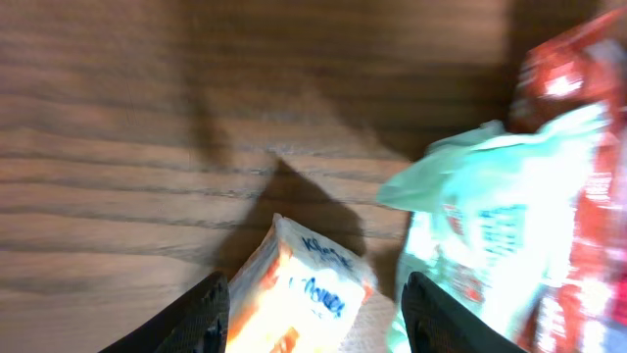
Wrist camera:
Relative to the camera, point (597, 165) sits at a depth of 0.12 metres.
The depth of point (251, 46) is 0.11 metres.
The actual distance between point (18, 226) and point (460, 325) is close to 0.16 metres.
